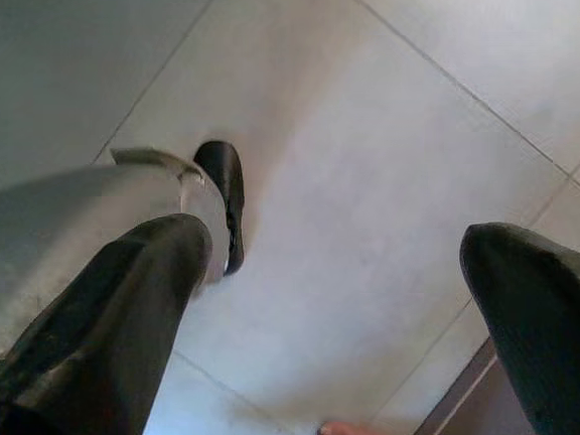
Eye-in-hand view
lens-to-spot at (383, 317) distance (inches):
24.7
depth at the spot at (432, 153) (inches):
23.1
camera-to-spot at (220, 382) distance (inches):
25.1
